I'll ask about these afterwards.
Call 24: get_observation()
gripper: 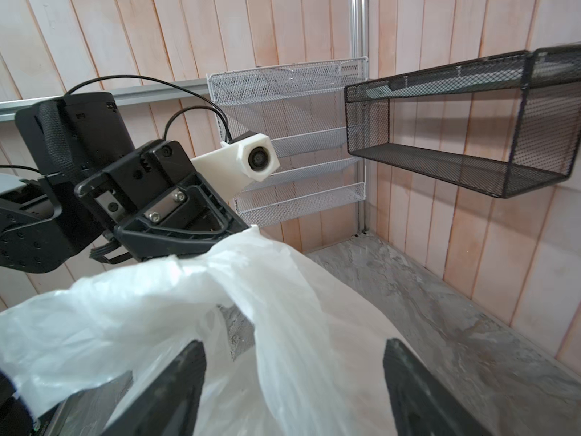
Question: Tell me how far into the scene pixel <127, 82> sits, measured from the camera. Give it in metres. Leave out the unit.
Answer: 0.505

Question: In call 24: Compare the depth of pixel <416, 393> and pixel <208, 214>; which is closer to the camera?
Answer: pixel <416, 393>

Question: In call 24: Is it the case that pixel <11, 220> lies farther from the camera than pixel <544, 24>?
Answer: No.

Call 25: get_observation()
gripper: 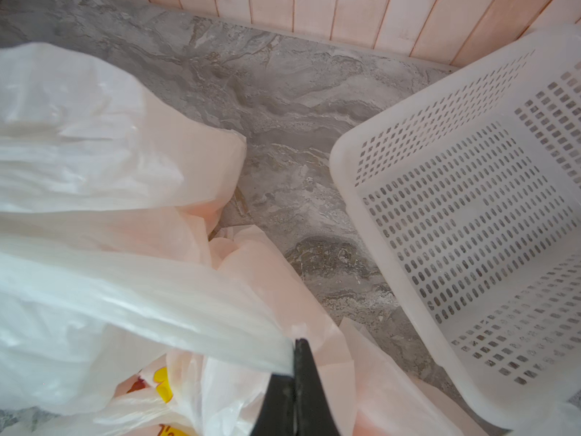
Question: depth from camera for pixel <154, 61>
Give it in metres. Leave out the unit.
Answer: 0.409

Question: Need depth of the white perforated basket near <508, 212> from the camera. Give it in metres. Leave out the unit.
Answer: 0.323

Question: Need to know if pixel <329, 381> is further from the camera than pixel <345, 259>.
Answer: No.

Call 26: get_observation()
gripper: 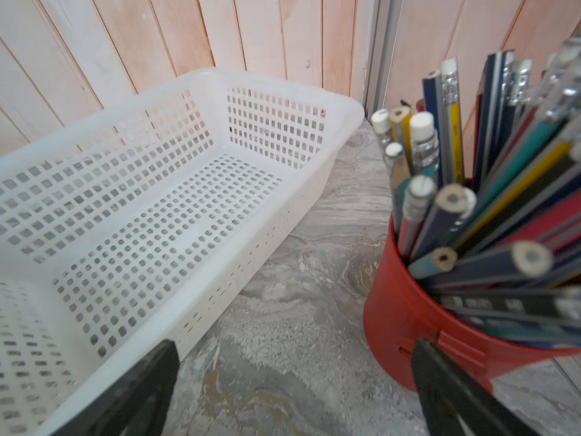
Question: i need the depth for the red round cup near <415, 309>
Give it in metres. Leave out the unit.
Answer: 0.120

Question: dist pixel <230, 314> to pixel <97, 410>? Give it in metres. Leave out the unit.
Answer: 0.175

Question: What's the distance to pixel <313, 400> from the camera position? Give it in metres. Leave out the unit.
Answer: 0.182

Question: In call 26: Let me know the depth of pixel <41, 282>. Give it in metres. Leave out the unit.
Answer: 0.260

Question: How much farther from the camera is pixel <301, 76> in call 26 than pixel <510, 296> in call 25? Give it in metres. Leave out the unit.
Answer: 0.141

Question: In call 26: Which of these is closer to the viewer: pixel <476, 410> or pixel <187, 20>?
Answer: pixel <476, 410>

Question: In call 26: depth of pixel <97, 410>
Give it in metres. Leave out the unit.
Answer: 0.058

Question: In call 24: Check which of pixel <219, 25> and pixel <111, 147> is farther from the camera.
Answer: pixel <219, 25>

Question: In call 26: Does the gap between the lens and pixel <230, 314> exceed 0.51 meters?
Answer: No.

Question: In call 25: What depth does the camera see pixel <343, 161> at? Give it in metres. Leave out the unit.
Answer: 0.240

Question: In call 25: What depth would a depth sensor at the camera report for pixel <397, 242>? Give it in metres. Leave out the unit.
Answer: 0.315

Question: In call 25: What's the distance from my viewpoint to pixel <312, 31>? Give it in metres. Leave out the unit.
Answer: 0.439

